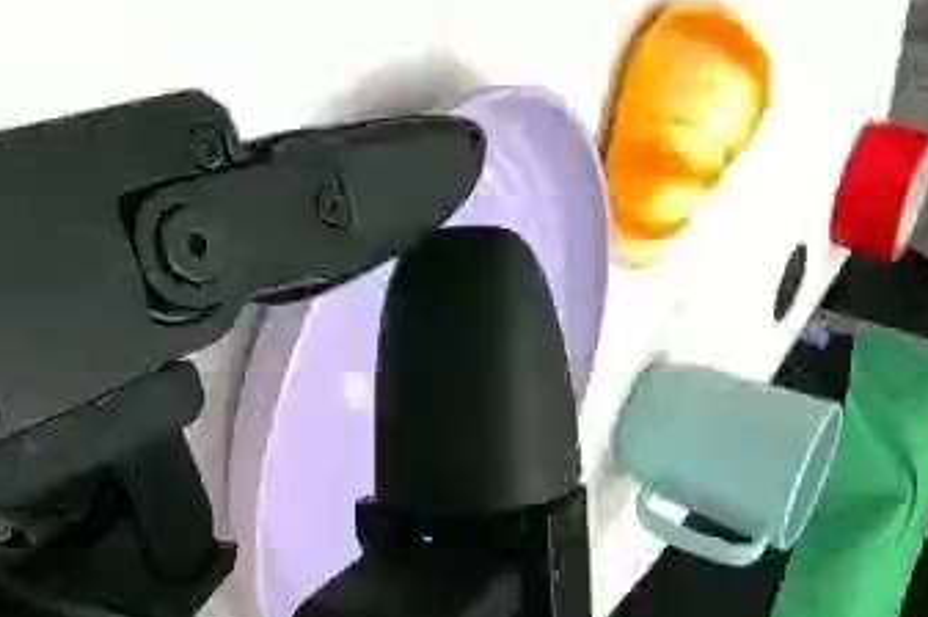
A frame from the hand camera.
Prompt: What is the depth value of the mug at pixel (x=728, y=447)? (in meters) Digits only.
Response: 0.516

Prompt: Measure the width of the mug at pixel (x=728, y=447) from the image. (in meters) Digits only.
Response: 0.107

